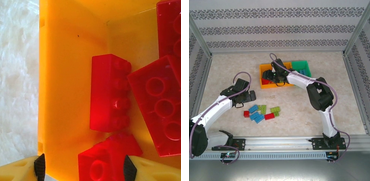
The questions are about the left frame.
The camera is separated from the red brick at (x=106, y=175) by 11.3 centimeters.
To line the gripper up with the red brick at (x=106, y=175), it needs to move 1.5 centimeters to the right.
